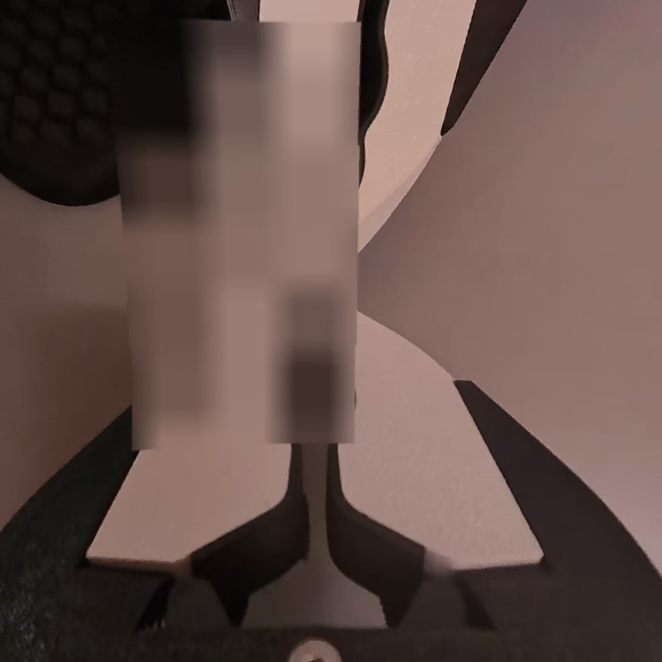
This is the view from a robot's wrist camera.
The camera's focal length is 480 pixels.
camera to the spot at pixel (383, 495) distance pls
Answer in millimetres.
The spot at pixel (383, 495) sits about 73 mm away.
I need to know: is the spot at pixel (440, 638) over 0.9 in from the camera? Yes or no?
yes
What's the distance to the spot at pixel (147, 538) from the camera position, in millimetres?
The depth is 65 mm.
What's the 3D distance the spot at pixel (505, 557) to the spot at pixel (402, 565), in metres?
It's about 0.014 m.
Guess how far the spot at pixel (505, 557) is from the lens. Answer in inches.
Looks like 2.6 in.
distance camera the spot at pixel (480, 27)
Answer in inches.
The depth is 5.4 in.
